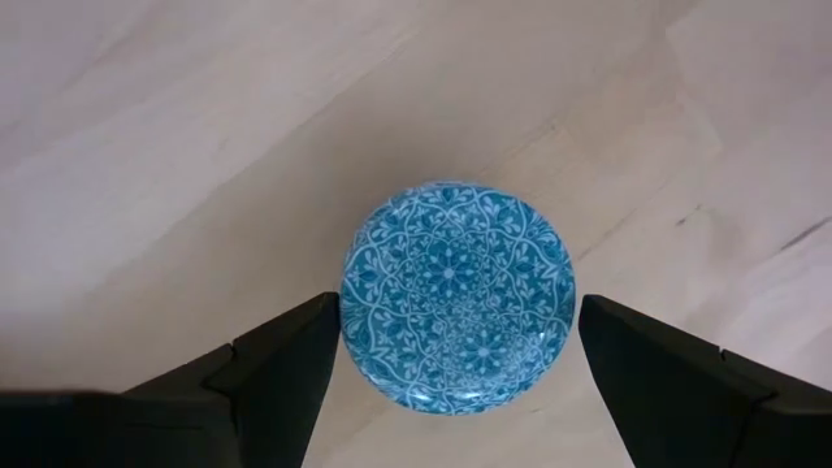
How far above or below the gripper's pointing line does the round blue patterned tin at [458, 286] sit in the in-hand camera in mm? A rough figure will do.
I'd say 7 mm up.
